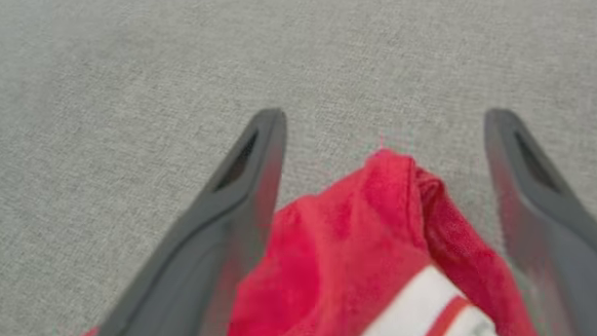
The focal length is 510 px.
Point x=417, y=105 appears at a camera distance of 23.6 centimetres.
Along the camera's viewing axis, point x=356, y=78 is 26.1 centimetres out.
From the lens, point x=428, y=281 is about 13.2 centimetres away.
